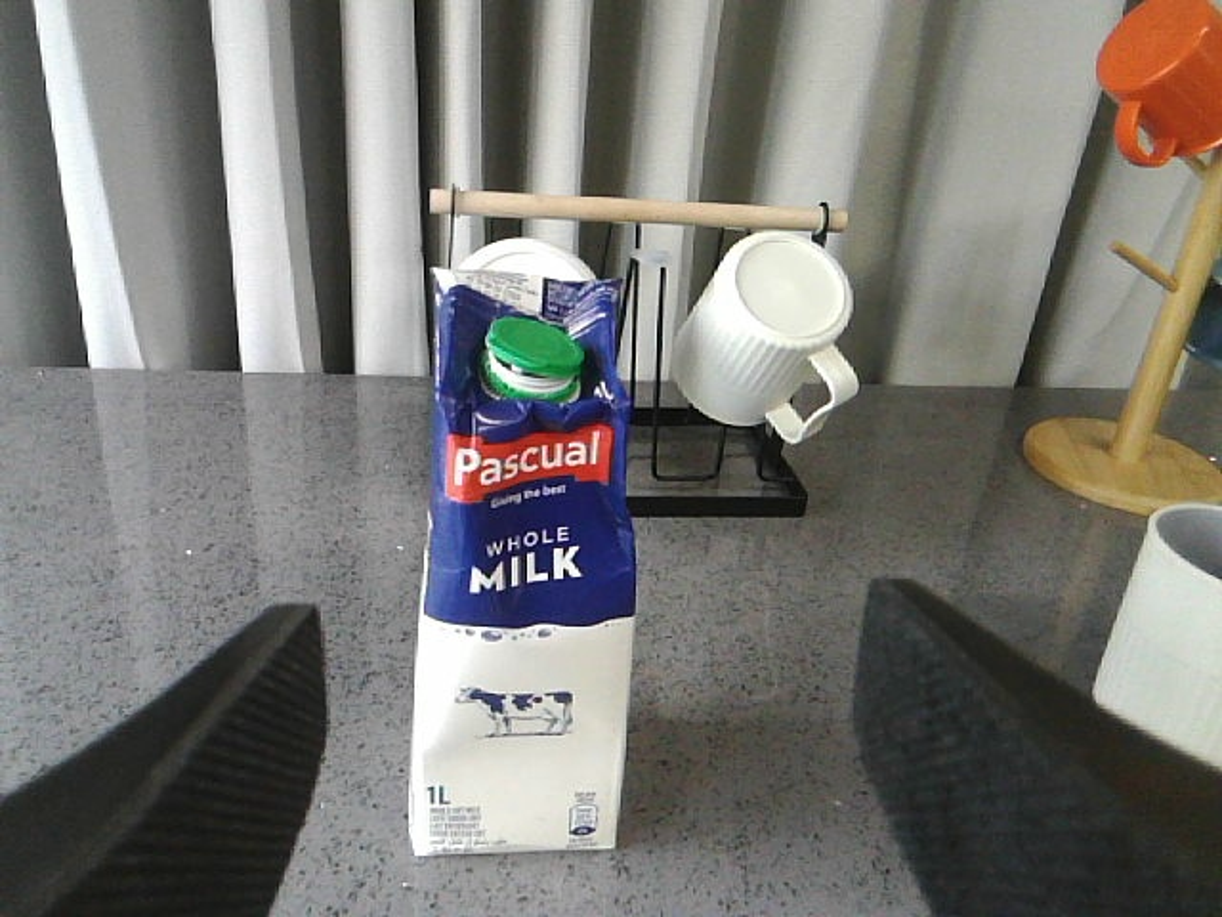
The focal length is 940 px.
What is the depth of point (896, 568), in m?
0.54
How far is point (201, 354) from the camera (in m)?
0.72
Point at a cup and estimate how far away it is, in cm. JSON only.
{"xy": [766, 323], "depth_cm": 49.6}
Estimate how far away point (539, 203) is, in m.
0.54
